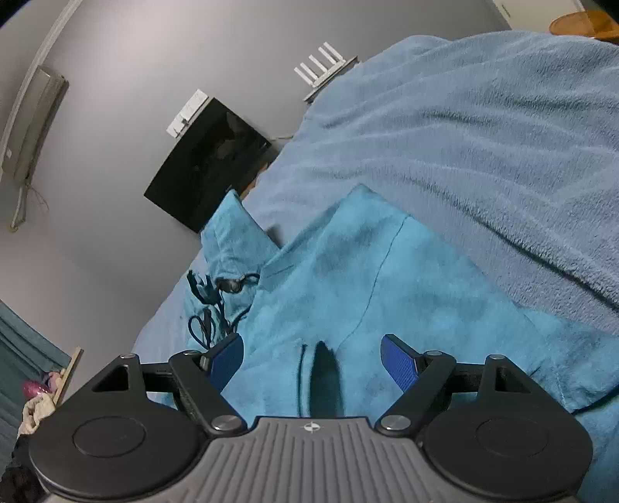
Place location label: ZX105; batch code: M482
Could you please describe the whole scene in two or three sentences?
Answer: The view of the room is tilted, with a black and grey gripper with blue parts along the bottom edge. In front of it, a rumpled blue garment with dark cords lies on a fuzzy grey-blue cover. Behind are a pale wall with a dark screen and a long wall-mounted unit, and a grey-blue curtain at the left.
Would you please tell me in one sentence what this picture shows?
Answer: The picture shows a crumpled blue garment with dark cords lying on a soft grey-blue cover, seen from above a black and grey gripper.
Can you estimate how far the blue blanket @ <484, 128> is from the teal garment @ <387, 294>?
Answer: 8.7 in
For the spot at pixel <406, 250> and the spot at pixel <141, 298>, which is farther from the camera?
Answer: The spot at pixel <141, 298>
Tell which is farther away: the spot at pixel <79, 213> or the teal garment @ <387, 294>.
Answer: The spot at pixel <79, 213>
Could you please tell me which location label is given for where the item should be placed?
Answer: The location label is ZX105.
For this image, determine the depth of the spot at pixel <237, 451>.
Answer: 1.9 in
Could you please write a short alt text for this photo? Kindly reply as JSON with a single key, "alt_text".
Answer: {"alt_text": "A tilted view past a black gripper of a crumpled blue garment on a soft grey-blue cover, with a dark screen on the wall behind"}
